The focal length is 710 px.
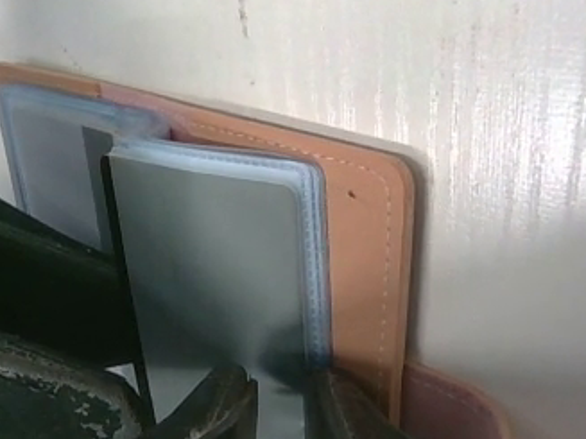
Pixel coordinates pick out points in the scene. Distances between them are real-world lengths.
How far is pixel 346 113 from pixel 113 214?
7.0 centimetres

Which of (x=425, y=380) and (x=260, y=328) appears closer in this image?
(x=425, y=380)

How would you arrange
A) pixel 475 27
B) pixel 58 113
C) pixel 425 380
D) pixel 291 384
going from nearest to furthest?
pixel 475 27, pixel 425 380, pixel 291 384, pixel 58 113

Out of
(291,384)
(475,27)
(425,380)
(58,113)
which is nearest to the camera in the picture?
(475,27)

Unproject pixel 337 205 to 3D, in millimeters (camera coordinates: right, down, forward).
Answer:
(8, -2, 133)

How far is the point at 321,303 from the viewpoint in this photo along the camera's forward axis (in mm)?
142

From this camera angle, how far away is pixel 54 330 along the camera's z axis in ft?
0.603

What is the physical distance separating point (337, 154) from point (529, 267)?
40mm

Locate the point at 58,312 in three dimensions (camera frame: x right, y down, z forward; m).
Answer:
(-0.061, 0.024, 0.182)

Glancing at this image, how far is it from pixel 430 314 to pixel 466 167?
29 mm

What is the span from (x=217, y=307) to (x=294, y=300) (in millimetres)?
23

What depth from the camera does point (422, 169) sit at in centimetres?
12.0

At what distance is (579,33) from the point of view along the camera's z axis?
9.5 cm

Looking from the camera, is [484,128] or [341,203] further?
[341,203]

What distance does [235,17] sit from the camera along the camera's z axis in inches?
5.64

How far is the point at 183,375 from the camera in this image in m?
0.176

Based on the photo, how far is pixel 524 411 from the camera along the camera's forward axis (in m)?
0.117

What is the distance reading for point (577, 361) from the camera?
108 millimetres

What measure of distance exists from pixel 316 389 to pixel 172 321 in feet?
0.185

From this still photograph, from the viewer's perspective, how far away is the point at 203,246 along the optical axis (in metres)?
0.155

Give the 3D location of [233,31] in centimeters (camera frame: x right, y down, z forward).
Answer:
(-1.2, -3.7, 14.5)

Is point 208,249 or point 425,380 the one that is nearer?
point 425,380

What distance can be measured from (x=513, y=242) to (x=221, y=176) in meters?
0.062
